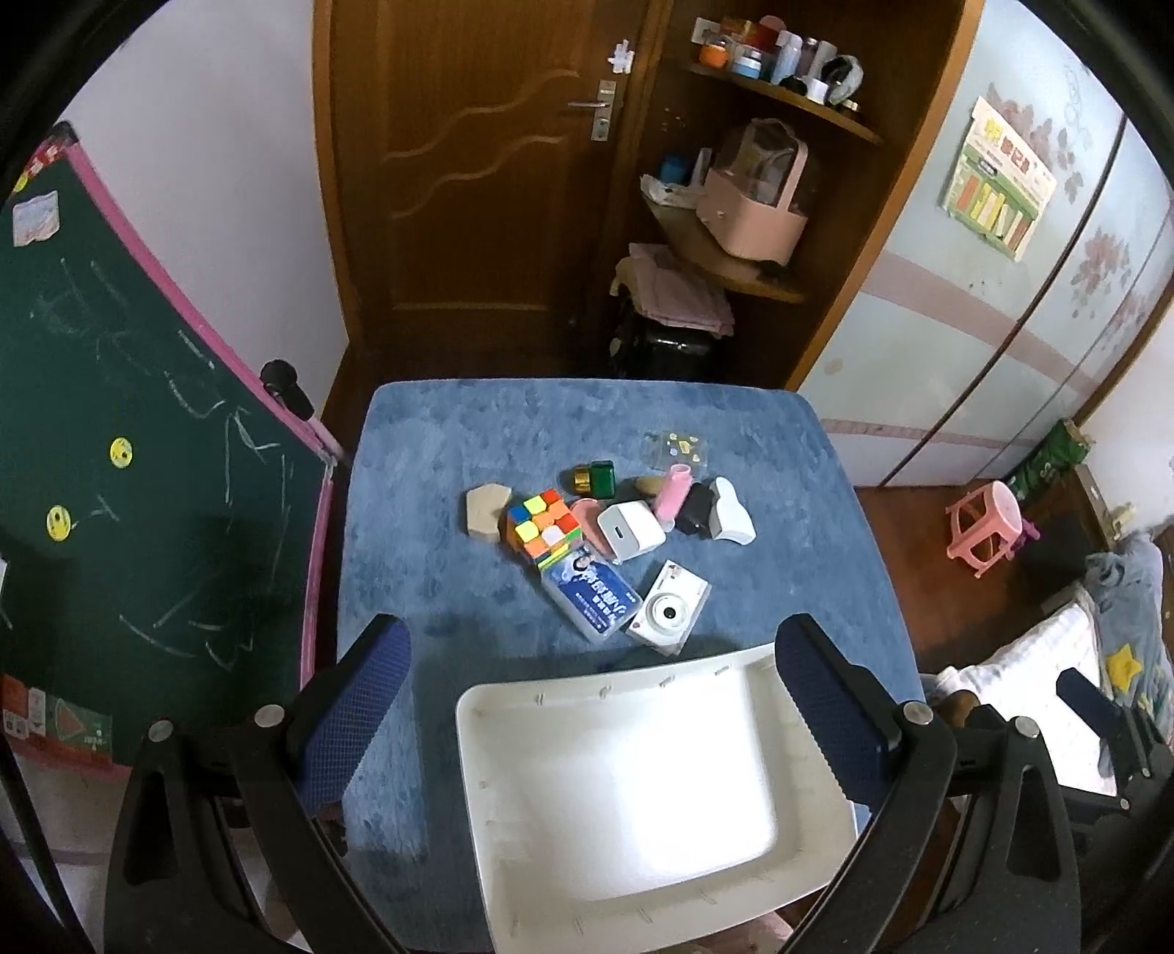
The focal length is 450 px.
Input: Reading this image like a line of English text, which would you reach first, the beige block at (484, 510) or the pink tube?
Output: the beige block
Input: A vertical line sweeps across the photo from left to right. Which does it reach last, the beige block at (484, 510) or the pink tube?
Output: the pink tube
